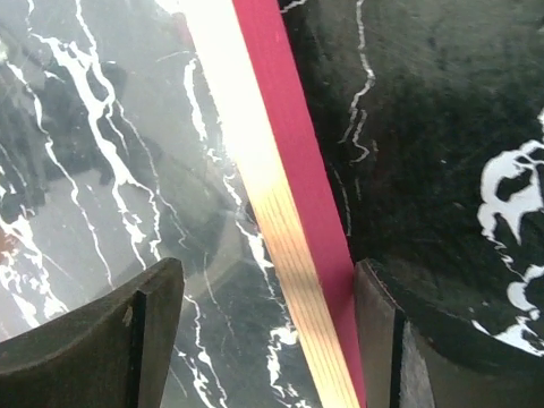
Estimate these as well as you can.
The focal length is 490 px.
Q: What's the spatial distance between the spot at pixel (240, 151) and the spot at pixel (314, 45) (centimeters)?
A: 3.8
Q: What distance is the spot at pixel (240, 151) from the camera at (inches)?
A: 5.4
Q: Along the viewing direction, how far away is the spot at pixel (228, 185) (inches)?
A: 7.1
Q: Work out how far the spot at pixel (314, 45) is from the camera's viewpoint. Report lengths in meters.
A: 0.142
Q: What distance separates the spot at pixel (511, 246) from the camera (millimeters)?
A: 138
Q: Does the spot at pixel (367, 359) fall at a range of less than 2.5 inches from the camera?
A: Nope
